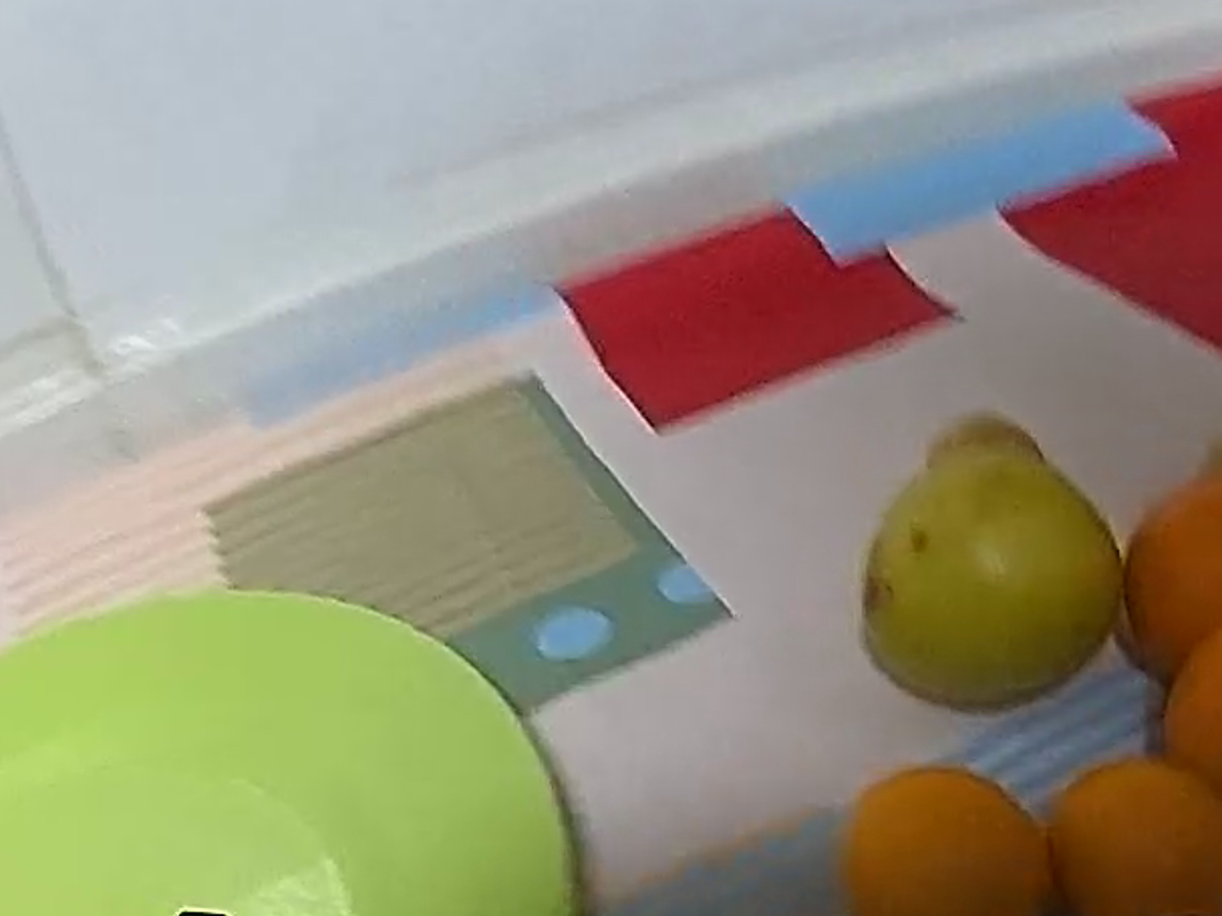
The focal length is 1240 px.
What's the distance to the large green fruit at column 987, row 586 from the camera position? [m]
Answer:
0.219 meters
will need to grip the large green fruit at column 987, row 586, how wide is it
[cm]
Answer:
4.7 centimeters
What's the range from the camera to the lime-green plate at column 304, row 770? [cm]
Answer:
24.7 centimeters
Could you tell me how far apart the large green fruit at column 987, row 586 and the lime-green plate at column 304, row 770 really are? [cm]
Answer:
14.2 centimeters
